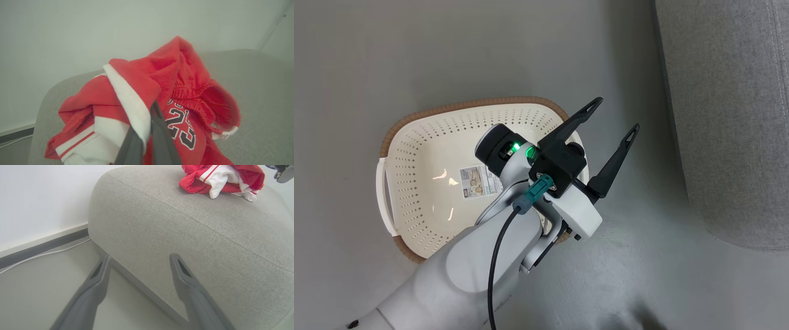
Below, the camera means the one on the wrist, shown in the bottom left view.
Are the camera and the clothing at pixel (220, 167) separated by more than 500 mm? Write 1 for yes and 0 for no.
0
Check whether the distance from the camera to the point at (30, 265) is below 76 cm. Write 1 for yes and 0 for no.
1
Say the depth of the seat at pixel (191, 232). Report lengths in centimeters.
28.3 cm.
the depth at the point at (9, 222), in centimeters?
41.1 cm.
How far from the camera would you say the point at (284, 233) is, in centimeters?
28.5 cm.
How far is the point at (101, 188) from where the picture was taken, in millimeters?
389 mm.
